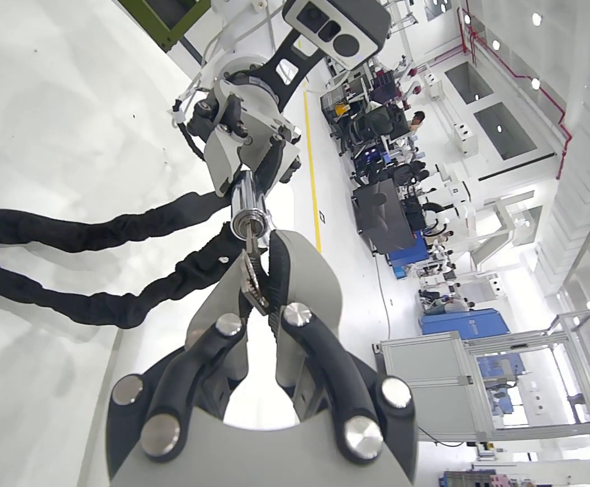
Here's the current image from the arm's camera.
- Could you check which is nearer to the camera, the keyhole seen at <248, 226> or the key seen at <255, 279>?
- the key
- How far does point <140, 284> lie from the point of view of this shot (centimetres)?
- about 29.1cm
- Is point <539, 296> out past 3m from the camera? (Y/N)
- Y
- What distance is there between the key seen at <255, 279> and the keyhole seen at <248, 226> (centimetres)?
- about 3.5cm
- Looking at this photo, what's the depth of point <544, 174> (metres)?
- about 4.554m
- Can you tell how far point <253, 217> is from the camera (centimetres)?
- about 13.2cm
